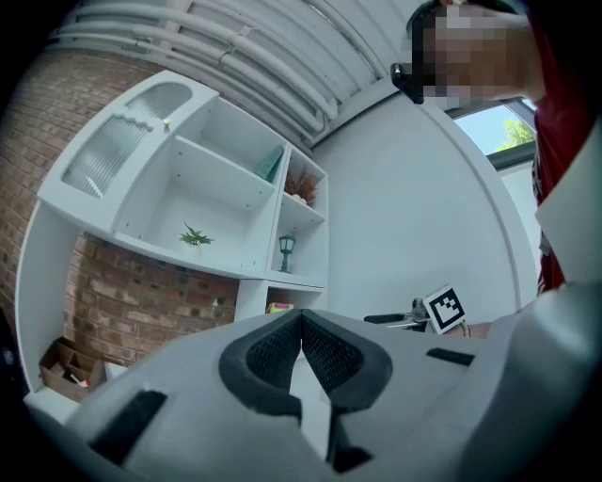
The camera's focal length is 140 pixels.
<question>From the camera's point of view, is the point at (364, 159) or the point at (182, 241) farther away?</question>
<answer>point at (364, 159)</answer>
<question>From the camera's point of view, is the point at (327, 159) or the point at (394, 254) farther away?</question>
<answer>point at (327, 159)</answer>
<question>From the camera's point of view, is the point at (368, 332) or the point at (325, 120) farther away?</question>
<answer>point at (325, 120)</answer>
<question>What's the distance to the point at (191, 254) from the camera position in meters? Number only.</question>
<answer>0.355</answer>
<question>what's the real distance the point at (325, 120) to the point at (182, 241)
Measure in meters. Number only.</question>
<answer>1.484</answer>
